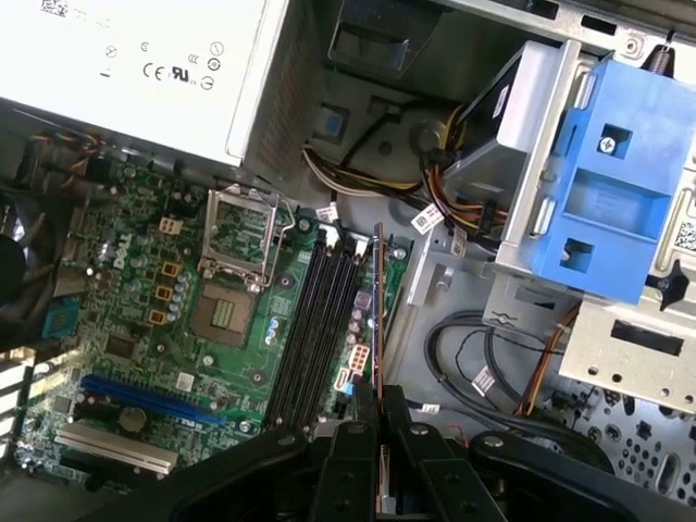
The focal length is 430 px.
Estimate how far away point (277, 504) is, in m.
0.102
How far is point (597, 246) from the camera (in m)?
0.156
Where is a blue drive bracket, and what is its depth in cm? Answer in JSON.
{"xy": [622, 147], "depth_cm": 15.7}
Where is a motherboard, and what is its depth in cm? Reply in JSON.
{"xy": [185, 298], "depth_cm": 31.4}
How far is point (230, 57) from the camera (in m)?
0.165
